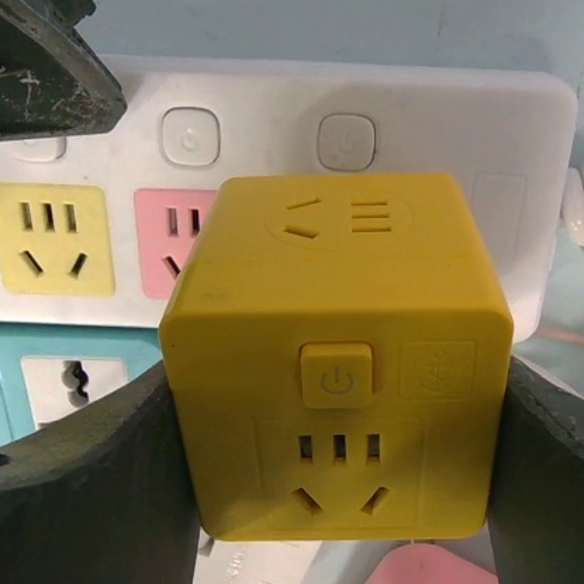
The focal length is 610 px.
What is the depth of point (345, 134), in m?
0.16
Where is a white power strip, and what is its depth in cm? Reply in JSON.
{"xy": [47, 200], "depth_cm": 16.7}
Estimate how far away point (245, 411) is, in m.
0.10
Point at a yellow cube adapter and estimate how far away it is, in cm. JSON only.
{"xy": [337, 324], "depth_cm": 9.8}
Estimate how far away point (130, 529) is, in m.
0.09
